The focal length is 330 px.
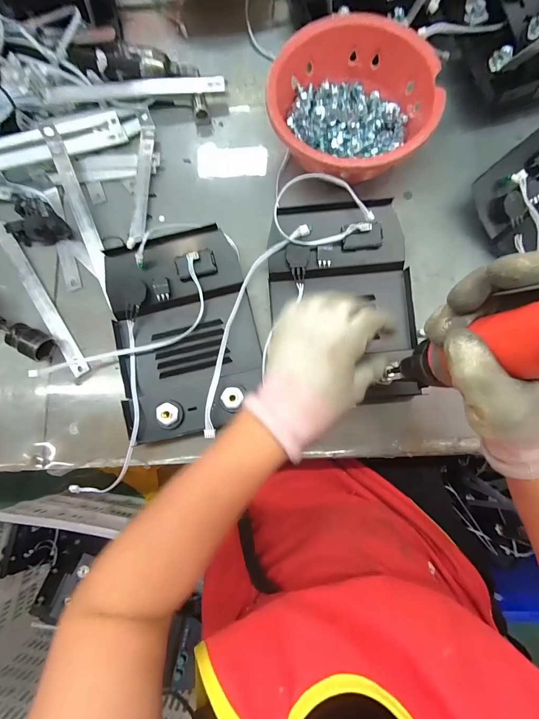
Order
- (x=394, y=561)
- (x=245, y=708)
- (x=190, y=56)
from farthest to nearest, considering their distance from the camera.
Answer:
(x=190, y=56) → (x=394, y=561) → (x=245, y=708)

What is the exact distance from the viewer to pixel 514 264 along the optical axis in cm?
16.5

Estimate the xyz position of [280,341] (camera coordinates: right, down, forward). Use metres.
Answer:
(0.009, -0.014, 0.270)

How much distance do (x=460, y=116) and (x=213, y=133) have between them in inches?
12.19

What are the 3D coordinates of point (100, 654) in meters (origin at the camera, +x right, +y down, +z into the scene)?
(-0.110, 0.194, 0.211)

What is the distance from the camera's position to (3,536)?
878 mm

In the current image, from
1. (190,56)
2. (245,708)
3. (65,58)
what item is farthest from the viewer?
(190,56)

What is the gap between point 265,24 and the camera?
46.4cm

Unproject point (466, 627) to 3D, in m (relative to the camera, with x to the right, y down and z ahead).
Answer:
(0.159, 0.216, 0.262)

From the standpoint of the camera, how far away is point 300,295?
36.4 cm

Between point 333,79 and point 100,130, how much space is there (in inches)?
11.50

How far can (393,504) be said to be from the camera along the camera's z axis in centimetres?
42.1

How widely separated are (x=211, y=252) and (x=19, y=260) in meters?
0.238

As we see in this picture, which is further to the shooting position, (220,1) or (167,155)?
(220,1)

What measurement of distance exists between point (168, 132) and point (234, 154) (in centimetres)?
8.6

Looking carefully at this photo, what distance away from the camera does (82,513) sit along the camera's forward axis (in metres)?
0.909

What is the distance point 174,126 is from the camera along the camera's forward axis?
0.428m

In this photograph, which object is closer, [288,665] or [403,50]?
[288,665]

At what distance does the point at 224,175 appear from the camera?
1.404 ft

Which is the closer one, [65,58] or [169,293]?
[169,293]

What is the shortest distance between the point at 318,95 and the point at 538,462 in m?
0.431

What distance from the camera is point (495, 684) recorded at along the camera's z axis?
0.219 meters

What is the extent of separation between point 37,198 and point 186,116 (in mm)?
210
